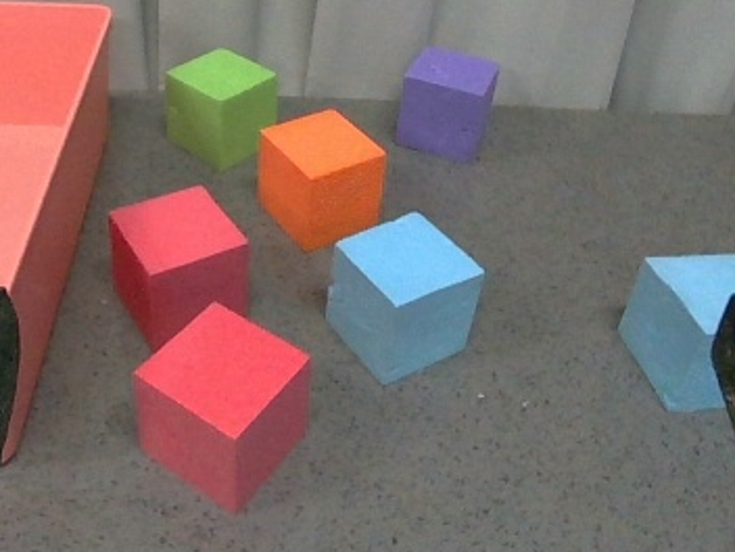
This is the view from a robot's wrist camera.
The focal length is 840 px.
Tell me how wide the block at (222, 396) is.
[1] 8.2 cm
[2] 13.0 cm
[1] 8.2 cm
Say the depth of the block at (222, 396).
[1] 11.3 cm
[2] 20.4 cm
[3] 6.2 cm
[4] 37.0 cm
[4] 37.0 cm
